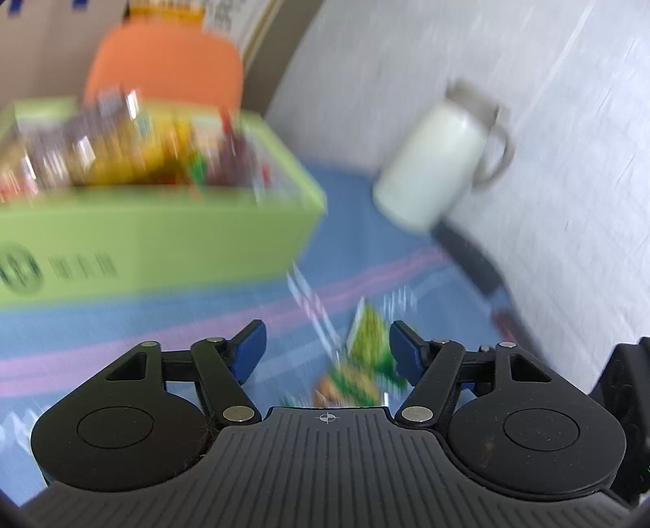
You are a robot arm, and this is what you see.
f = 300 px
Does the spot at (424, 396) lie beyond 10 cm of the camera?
No
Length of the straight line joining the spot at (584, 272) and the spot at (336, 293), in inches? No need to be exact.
17 in
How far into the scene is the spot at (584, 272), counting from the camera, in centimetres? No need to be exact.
38 cm
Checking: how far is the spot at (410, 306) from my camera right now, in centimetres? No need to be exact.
35 cm
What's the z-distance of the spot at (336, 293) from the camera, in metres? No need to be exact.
0.31 m
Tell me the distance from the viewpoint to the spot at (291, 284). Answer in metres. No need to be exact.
0.29 m
